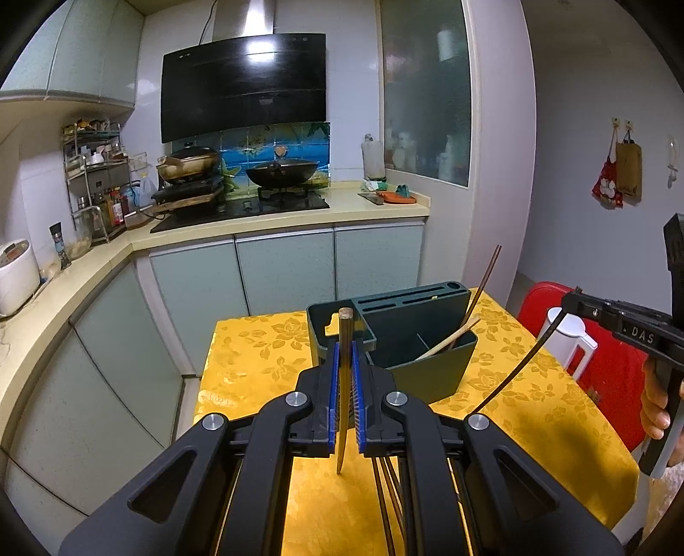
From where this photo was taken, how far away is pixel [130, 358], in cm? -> It's about 68.3 cm away.
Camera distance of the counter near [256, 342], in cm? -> 47.9 cm, roughly.
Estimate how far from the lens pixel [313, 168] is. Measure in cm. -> 104.6 cm, roughly.
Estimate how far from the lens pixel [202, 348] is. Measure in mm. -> I'd estimate 1056 mm.
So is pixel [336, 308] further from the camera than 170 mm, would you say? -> yep
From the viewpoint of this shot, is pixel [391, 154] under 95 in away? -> yep
